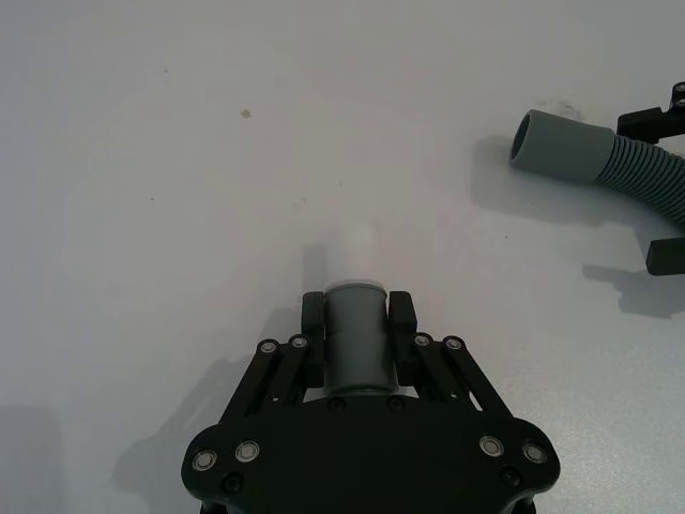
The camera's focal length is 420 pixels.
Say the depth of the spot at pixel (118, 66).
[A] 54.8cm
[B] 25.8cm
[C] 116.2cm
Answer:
B
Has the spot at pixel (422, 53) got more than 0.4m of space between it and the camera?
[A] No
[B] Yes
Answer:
A
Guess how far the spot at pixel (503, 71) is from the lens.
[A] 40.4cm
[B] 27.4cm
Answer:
B
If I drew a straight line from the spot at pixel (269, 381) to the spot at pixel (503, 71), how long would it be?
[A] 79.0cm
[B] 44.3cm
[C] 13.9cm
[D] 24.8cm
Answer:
D
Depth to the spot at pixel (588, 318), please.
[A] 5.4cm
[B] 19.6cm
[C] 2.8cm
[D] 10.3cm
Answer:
B
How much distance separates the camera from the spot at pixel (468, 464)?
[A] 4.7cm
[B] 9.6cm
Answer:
B
